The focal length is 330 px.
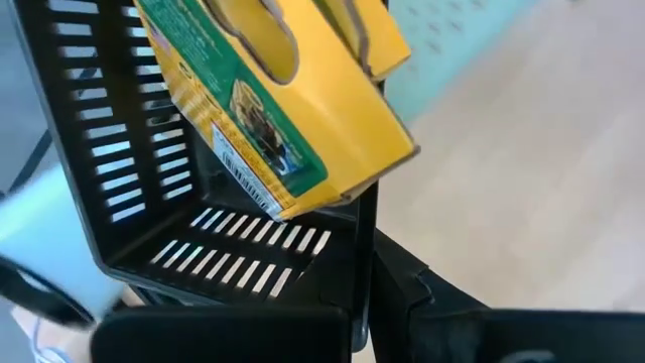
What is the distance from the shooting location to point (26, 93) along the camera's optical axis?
1642mm

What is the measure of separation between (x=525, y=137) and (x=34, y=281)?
399mm

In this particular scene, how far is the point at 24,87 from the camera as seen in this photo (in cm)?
164.9

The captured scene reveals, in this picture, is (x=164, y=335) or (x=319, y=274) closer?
(x=164, y=335)

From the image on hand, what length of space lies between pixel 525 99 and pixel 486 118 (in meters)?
0.039

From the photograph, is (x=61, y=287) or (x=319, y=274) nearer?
(x=319, y=274)

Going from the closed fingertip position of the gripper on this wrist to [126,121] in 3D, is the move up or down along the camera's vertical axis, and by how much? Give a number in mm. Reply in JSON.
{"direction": "up", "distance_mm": 49}

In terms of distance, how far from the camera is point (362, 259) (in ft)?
0.291

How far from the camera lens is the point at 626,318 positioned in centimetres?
3.5

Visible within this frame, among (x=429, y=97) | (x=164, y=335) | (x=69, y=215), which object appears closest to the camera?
(x=164, y=335)

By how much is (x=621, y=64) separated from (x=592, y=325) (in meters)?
0.366

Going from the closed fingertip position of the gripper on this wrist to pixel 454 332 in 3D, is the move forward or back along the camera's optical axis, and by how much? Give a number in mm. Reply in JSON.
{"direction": "back", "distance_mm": 66}

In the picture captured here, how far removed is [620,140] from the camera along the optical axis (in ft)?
0.931

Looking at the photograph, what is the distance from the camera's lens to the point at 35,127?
161.4 centimetres

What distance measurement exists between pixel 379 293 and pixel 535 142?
0.965 ft

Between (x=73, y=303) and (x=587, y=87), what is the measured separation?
0.450m

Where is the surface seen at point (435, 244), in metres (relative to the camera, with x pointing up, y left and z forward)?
(-0.058, -0.107, 0.316)

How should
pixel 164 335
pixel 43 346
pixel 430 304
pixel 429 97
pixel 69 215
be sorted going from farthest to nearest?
pixel 43 346
pixel 69 215
pixel 429 97
pixel 430 304
pixel 164 335

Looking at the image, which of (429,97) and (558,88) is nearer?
(429,97)

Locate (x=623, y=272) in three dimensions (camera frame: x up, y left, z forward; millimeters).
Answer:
(-75, -255, 277)

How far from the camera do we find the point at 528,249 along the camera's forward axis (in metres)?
0.296

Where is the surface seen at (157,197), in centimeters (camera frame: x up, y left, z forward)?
(-0.6, 8.7, 16.9)

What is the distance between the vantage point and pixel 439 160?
32.1 centimetres

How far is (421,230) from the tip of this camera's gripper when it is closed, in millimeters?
228

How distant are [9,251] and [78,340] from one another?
279mm

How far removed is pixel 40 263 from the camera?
0.663 feet

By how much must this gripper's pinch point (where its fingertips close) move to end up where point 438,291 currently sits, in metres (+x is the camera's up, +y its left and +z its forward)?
(-0.002, -0.012, -0.046)
